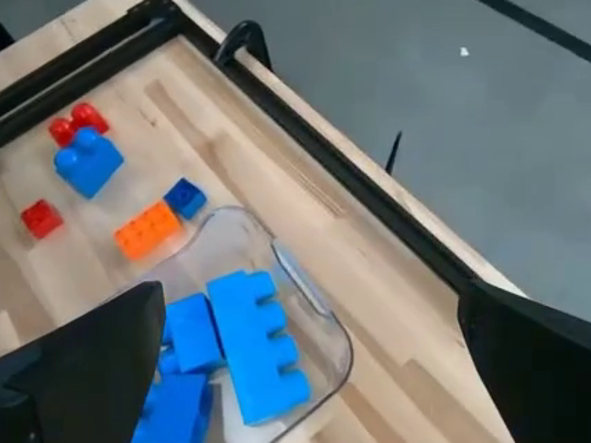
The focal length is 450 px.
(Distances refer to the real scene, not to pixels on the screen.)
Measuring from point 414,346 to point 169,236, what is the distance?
0.271 metres

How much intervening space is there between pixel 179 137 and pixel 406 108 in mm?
1273

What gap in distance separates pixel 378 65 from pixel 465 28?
0.389 m

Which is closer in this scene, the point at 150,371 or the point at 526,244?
the point at 150,371

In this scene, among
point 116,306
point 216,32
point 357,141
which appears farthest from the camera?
point 357,141

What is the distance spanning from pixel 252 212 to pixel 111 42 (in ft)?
1.183

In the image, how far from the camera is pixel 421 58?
1.769m

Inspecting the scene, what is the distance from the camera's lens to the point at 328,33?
1.893 meters

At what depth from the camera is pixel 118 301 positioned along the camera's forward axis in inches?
3.63

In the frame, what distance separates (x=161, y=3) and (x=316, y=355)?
0.540 metres

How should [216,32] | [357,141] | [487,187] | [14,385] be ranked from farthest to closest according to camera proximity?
[357,141] > [487,187] > [216,32] > [14,385]

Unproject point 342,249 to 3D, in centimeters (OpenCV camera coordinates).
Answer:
(4.7, 2.8, 45.5)

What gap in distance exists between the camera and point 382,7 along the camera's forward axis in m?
1.934

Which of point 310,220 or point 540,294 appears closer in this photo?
point 310,220

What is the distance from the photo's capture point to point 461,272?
0.419 metres

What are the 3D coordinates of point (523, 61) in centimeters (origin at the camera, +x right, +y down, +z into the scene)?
(84.2, -59.1, 170.2)

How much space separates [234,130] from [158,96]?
0.419 ft

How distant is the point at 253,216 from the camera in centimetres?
48.5

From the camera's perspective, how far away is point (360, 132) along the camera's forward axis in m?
1.629

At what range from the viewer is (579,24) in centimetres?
176.2

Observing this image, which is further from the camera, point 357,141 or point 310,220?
point 357,141

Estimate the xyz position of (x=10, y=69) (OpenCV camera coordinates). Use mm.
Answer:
(-422, -224, 644)

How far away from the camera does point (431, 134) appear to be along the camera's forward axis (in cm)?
159.1
